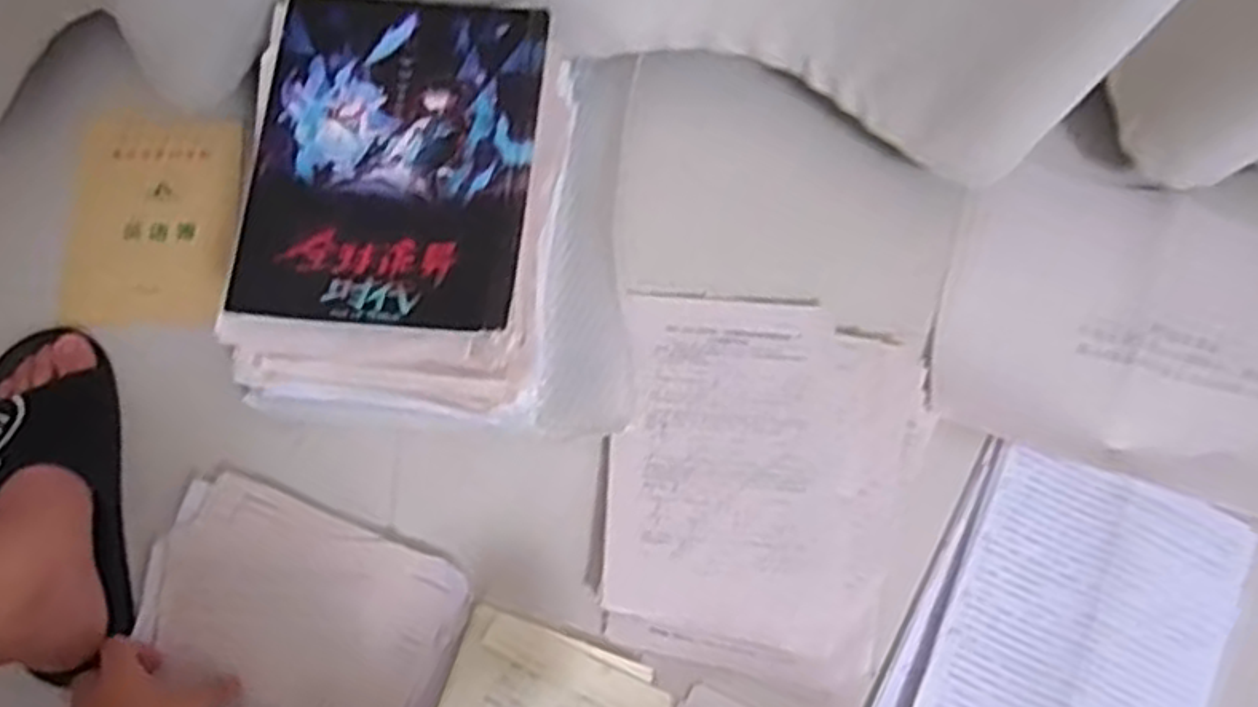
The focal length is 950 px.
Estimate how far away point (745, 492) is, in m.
0.73
